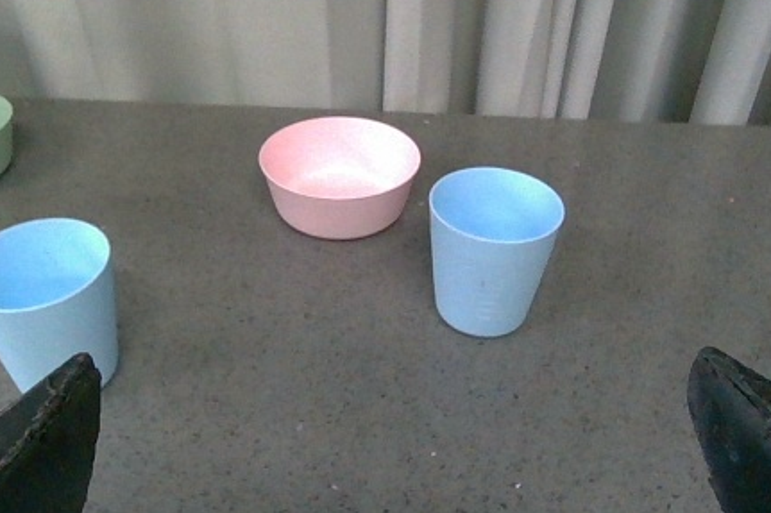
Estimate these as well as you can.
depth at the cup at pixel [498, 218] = 46 centimetres
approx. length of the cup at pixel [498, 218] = 10 centimetres
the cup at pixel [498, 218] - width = 7 centimetres
